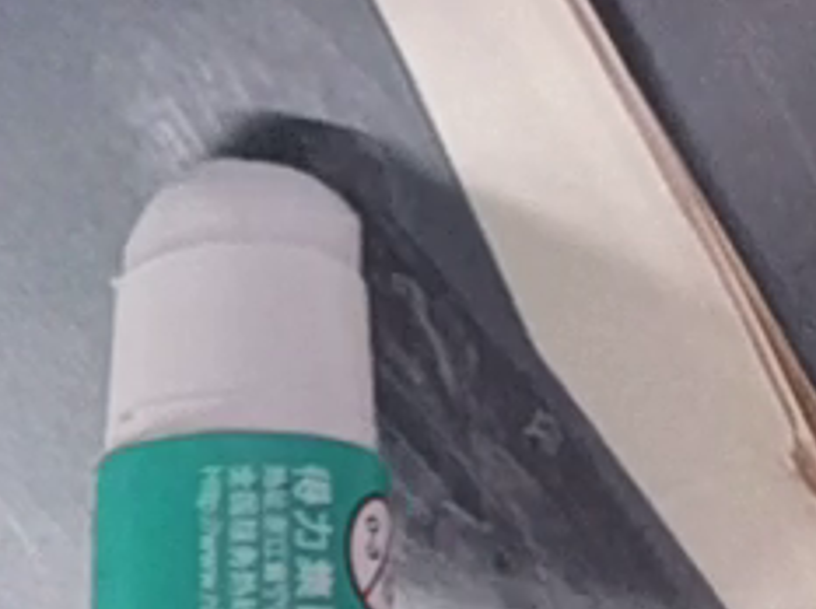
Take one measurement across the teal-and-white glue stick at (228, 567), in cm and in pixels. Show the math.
Actual size ≈ 2.1 cm
Opposite edges: (96, 567), (390, 567)
Apparent size = 390 - 96 = 294 px
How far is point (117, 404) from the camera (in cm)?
9.1
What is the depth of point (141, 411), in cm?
8.7
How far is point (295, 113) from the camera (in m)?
0.101
